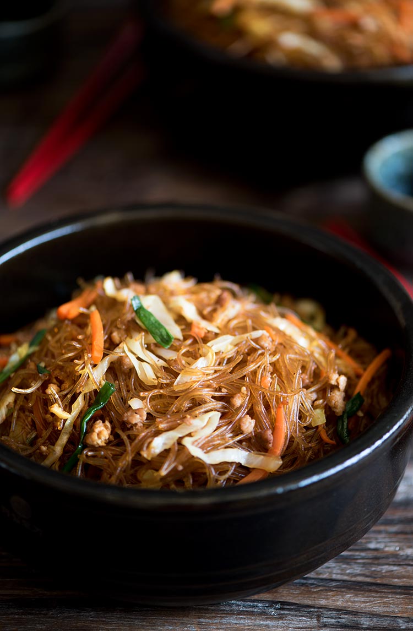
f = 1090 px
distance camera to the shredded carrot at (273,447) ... 41.1 centimetres
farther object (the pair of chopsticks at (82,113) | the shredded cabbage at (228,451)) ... the pair of chopsticks
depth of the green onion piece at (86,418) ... 41.6 centimetres
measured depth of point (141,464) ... 41.0 centimetres
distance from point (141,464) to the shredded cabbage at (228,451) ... 3.4 centimetres
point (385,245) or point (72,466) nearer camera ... point (72,466)
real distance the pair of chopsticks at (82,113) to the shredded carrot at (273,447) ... 45.1 centimetres
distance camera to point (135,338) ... 43.9 centimetres
